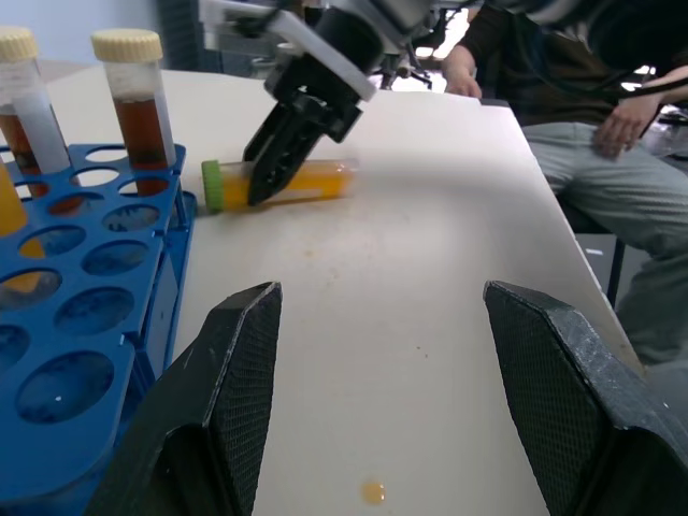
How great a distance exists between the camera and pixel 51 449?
0.117m

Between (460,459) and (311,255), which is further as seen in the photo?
(311,255)

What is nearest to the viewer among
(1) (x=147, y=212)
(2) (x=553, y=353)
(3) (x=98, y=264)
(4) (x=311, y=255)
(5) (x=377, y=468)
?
(2) (x=553, y=353)

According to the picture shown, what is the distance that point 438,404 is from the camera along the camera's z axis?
0.185m

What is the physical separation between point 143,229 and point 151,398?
0.165 m

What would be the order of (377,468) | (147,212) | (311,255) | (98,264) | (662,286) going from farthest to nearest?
(662,286) > (311,255) > (147,212) > (98,264) > (377,468)

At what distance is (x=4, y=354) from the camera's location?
152mm

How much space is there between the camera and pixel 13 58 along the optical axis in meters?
0.216

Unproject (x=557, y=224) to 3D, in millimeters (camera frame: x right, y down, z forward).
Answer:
(161, -27, 320)

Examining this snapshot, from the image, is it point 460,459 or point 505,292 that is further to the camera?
point 460,459

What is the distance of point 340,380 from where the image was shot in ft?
0.640

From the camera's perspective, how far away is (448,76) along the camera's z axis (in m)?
1.011

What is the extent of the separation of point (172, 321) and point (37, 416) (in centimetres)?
8.2

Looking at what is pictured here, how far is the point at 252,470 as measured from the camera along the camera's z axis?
7.3 centimetres

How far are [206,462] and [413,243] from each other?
24.3 centimetres

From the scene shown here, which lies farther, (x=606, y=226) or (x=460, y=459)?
(x=606, y=226)

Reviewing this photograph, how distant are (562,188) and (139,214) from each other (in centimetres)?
99.8

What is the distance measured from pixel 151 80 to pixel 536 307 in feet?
0.801

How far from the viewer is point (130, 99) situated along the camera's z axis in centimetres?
24.0

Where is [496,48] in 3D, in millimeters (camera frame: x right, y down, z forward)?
(388, -542, 1077)

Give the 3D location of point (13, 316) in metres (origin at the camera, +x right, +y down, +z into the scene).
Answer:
(-0.124, 0.021, 0.157)

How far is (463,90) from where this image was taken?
0.954 metres

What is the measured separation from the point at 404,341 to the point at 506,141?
33.4cm
